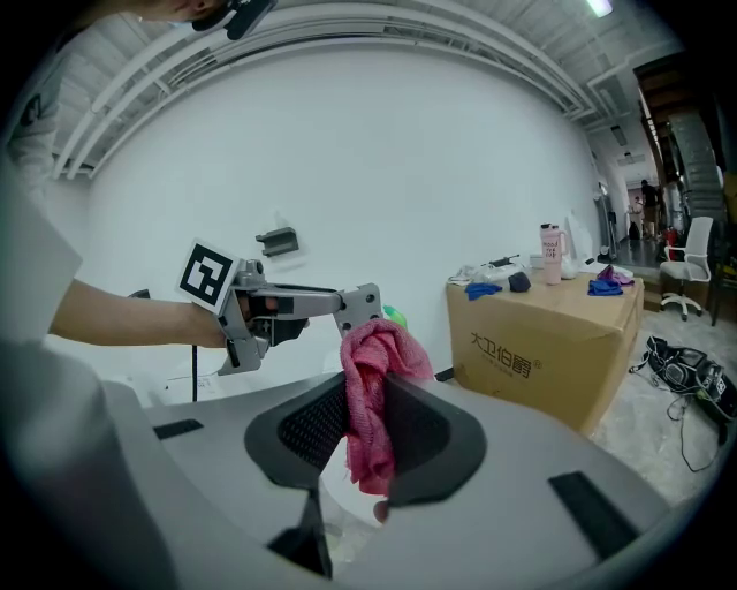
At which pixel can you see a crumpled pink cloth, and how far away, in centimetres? <372, 370>, 10.1 cm
